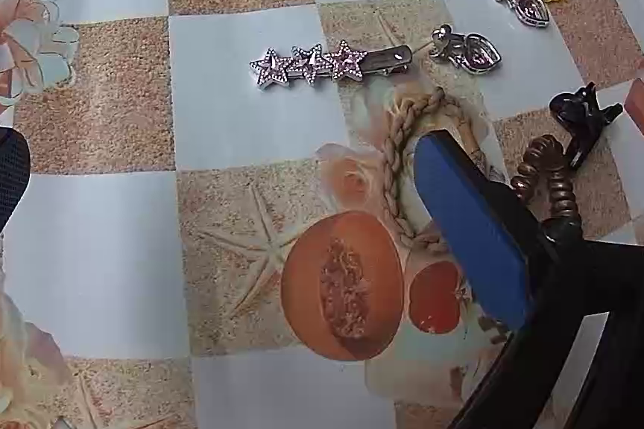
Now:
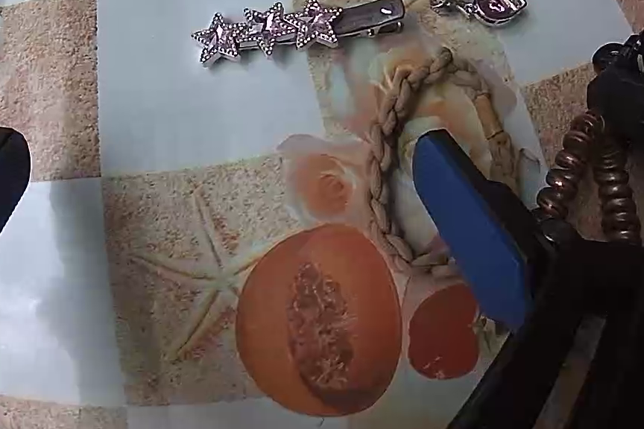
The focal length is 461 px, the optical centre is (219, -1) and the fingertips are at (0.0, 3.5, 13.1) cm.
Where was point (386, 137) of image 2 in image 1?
[396, 147]
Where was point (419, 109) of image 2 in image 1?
[418, 130]
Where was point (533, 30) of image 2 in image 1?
[504, 79]
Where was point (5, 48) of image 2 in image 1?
[85, 60]
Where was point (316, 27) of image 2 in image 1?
[347, 64]
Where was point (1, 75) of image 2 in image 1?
[81, 83]
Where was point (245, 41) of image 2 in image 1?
[293, 71]
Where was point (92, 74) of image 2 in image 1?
[166, 88]
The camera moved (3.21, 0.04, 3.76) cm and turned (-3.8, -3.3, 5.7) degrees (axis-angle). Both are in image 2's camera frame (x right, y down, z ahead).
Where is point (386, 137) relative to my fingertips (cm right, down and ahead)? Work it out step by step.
In image 1: (396, 147)
Lens distortion: too large to triangulate
Depth by eye: about 11.3 cm
Right of the camera: about 4.4 cm
Down from the camera: about 3.7 cm
From the fingertips = (right, down, depth) - fingertips = (4.4, 3.7, 11.3) - (0.0, 3.5, 13.1) = (4.4, 0.2, -1.8) cm
Would the fingertips close on that exact spot? maybe
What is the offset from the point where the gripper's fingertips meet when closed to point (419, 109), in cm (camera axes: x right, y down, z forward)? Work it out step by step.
In image 1: (418, 130)
Lens distortion: too large to triangulate
Depth by eye: about 11.9 cm
Right of the camera: about 5.6 cm
Down from the camera: about 3.1 cm
From the fingertips = (right, down, depth) - fingertips = (5.6, 3.1, 11.9) - (0.0, 3.5, 13.1) = (5.6, -0.4, -1.2) cm
Would the fingertips close on that exact spot? no
